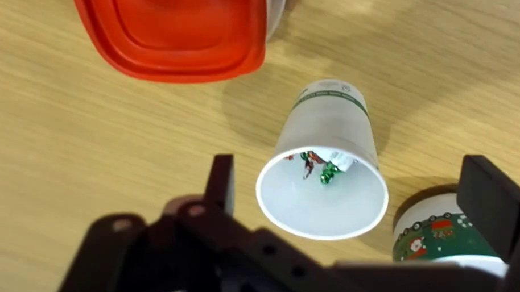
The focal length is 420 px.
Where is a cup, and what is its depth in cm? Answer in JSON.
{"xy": [333, 211], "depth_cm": 31.5}
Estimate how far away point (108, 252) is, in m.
0.097
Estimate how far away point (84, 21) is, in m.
0.249
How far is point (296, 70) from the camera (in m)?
0.350
